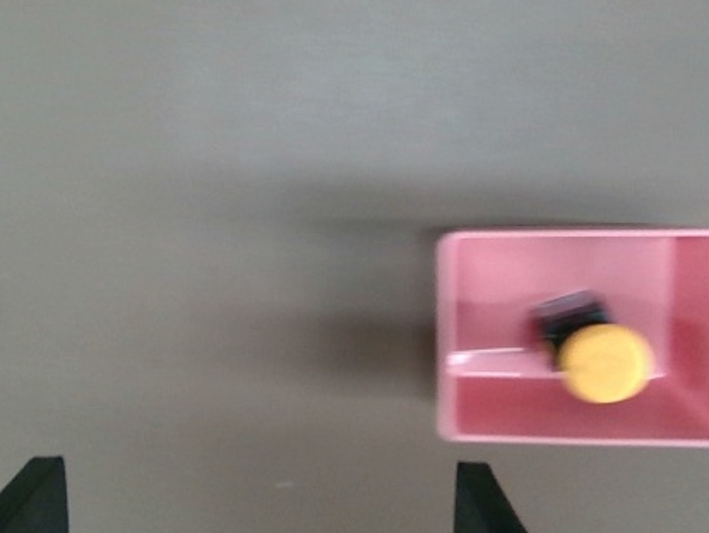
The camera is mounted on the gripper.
range to the button at pixel (603, 360) (millimetres) = 323
depth to the box at pixel (463, 269) (millimetres) = 400
Euclidean the box at pixel (463, 269)–the button at pixel (603, 360) (millimetres) = 103
the spot at pixel (189, 422) camera depth (millimetres) = 429
the spot at pixel (673, 393) camera depth (millimetres) = 393
measured distance the spot at pixel (172, 180) to the spot at pixel (673, 393) (millimetres) = 320
the spot at pixel (256, 422) observed depth (millimetres) = 427
